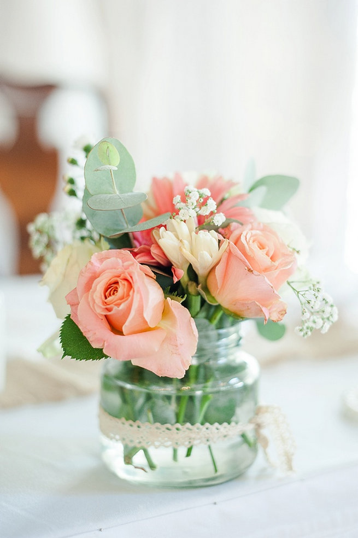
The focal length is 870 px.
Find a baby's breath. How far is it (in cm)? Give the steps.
Position in the image: (56, 233)
Edge pixels: (29, 246), (86, 220)
Size in the image = √((86 − 29)² + (246 − 220)²) = 63 px
Actual size ≈ 4.3 cm
Distance = focal length × actual size ÷ size in the image = 870 × 4.3 ÷ 63 = 59.4 cm
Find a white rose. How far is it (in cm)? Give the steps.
Position in the image: (66, 273)
Edge pixels: (53, 309), (85, 239)
Size in the image = √((85 − 53)² + (309 − 239)²) = 77 px
Actual size ≈ 4.6 cm
Distance = focal length × actual size ÷ size in the image = 870 × 4.6 ÷ 77 = 52.0 cm
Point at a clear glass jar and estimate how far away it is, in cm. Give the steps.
Position in the image: (183, 405)
Edge pixels: (103, 459), (257, 375)
Size in the image = √((257 − 103)² + (459 − 375)²) = 175 px
Actual size ≈ 10.4 cm
Distance = focal length × actual size ÷ size in the image = 870 × 10.4 ÷ 175 = 51.7 cm
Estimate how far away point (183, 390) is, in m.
0.503
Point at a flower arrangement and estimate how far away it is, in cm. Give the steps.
Position in the image: (171, 269)
Edge pixels: (34, 252), (318, 282)
Size in the image = √((318 − 34)² + (282 − 252)²) = 286 px
Actual size ≈ 15.9 cm
Distance = focal length × actual size ÷ size in the image = 870 × 15.9 ÷ 286 = 48.4 cm
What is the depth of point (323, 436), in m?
0.592
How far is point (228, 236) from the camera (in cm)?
49.3
